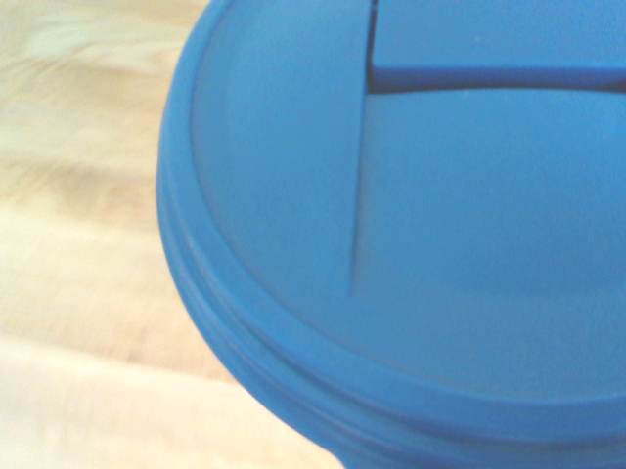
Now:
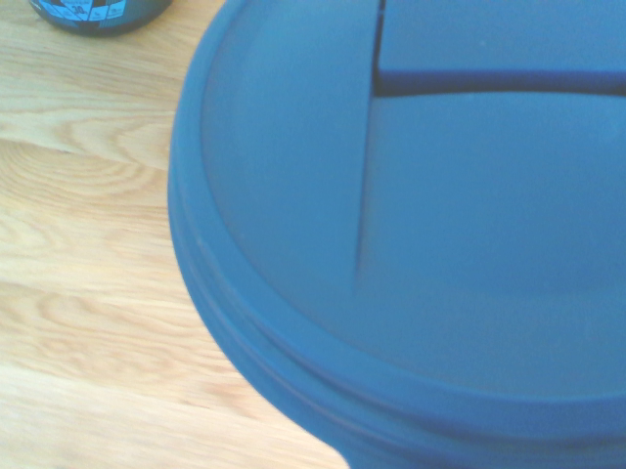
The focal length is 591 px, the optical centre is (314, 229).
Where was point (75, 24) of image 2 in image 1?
out of view
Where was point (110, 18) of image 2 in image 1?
out of view
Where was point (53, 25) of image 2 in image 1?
out of view
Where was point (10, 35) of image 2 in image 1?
out of view
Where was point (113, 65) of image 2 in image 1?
out of view
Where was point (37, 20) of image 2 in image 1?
out of view
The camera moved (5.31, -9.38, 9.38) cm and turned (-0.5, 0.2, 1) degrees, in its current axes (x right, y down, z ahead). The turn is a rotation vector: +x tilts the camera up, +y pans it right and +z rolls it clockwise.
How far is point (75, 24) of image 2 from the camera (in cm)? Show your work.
Match in image 1: out of view, so can't triangulate
Depth by eye: about 44.7 cm
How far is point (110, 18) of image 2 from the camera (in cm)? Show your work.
Match in image 1: out of view, so can't triangulate
Depth by eye: about 44.2 cm
